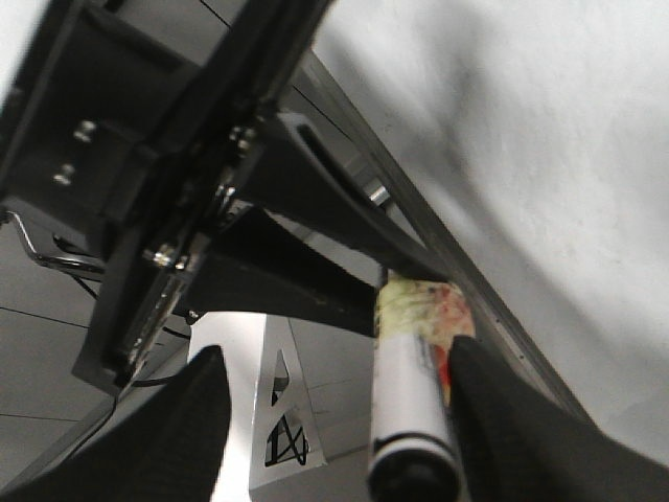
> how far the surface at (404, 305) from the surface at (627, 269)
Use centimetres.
8.4 cm
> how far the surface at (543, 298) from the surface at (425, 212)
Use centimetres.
8.8 cm
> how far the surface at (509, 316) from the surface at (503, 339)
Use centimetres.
1.1 cm
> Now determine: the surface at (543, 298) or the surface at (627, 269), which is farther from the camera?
the surface at (543, 298)
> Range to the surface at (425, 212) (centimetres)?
28.3 cm
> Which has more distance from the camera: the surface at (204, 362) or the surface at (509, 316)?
the surface at (509, 316)
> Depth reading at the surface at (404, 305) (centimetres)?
13.6 cm
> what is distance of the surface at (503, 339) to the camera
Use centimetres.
23.7 cm
